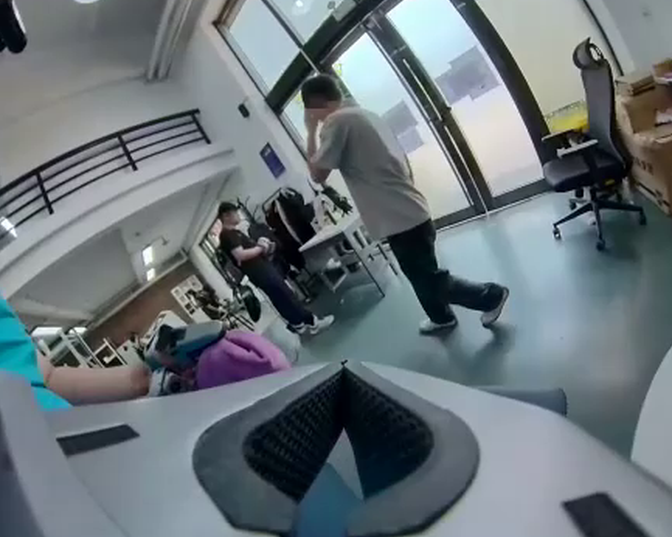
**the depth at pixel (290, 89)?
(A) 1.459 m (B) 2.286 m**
(B)

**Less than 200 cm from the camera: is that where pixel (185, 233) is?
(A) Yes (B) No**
(B)

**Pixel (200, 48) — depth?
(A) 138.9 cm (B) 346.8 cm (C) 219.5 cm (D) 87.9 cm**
(C)

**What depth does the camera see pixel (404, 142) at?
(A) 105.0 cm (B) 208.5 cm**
(B)

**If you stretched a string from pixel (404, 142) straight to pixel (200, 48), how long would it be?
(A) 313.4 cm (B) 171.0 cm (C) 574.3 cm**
(A)

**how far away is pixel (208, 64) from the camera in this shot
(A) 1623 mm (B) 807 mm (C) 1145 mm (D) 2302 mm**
(D)

